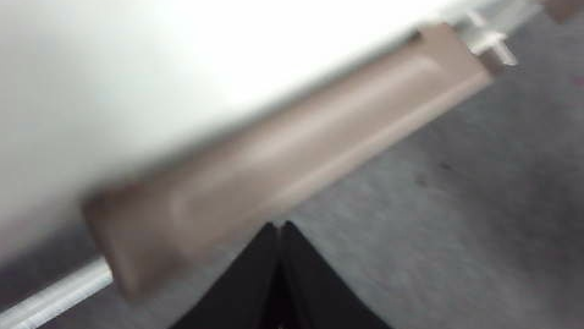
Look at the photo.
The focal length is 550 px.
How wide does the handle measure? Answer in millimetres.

27 millimeters

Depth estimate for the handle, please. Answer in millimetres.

162 millimeters

